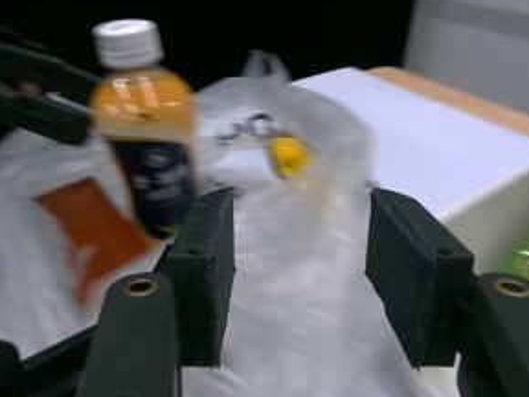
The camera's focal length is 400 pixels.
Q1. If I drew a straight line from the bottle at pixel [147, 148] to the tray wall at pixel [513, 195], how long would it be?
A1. roughly 21.7 cm

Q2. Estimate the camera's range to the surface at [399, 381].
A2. roughly 21.3 cm

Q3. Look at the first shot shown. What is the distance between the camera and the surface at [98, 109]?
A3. roughly 22.3 cm

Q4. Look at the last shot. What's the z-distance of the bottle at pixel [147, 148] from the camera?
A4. roughly 22.9 cm

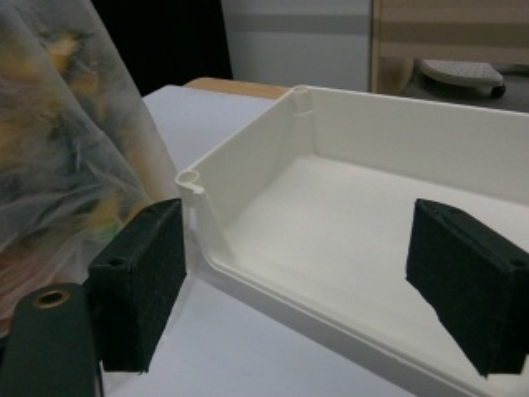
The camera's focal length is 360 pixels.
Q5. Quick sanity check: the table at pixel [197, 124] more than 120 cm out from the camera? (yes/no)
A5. no

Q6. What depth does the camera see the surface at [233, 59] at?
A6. roughly 177.0 cm

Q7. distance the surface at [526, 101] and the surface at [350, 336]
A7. roughly 179.8 cm

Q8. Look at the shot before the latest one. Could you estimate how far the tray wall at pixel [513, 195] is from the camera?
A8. roughly 23.5 cm

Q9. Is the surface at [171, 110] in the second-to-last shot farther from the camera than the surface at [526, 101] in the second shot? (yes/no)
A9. no

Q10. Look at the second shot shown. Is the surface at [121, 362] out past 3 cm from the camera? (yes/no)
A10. yes

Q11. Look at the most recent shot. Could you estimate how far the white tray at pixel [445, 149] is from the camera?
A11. roughly 32.6 cm

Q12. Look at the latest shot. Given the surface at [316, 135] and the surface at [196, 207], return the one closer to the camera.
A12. the surface at [196, 207]

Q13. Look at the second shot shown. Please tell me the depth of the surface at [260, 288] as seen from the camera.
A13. roughly 25.8 cm

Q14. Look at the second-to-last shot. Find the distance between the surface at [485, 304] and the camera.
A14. roughly 6.3 cm

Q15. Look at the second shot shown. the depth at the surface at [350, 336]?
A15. roughly 23.5 cm

